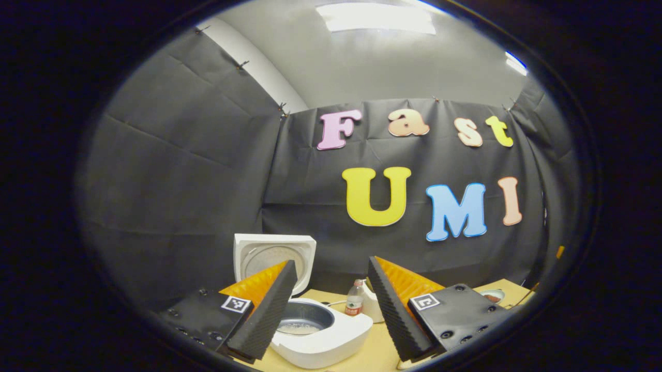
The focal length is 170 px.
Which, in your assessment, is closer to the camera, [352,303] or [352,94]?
[352,303]

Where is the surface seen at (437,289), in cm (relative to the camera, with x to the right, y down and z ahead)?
(7.0, 7.5, 7.2)

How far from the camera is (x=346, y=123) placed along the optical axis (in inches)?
39.80

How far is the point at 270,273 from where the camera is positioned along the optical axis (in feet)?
0.37

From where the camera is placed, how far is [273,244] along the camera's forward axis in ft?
1.34

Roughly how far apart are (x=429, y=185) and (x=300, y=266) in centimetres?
72.1

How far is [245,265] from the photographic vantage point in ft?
1.16

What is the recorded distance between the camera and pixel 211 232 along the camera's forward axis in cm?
62.3

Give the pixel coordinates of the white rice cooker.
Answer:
(320,339)

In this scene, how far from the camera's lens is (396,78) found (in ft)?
5.94

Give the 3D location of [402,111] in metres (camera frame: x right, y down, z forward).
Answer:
(0.474, -0.589, 0.922)

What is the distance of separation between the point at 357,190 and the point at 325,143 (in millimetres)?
414

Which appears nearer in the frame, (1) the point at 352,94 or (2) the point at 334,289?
(2) the point at 334,289

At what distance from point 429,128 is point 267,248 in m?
1.07

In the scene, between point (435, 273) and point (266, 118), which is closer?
point (435, 273)

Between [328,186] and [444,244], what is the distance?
69.9 centimetres

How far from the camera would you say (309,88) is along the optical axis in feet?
7.74

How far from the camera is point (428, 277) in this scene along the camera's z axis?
59.2cm
